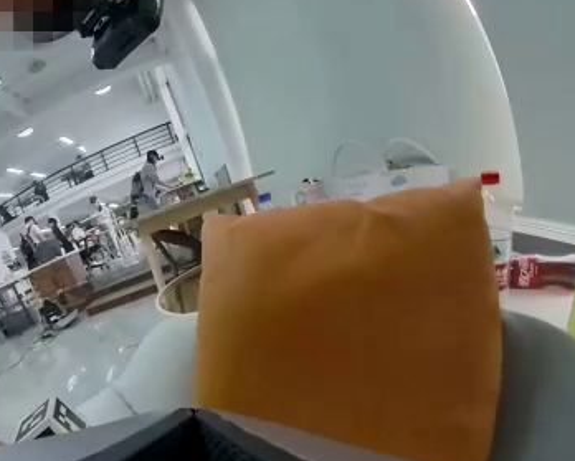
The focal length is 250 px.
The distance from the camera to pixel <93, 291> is 235.3 centimetres.
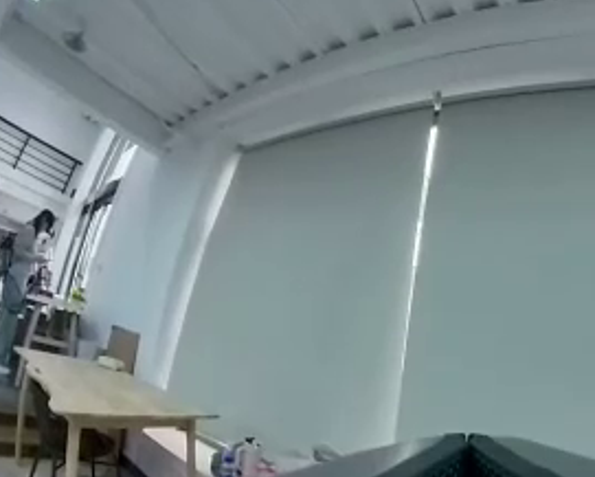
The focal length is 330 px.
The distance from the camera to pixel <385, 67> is 182.2 centimetres.
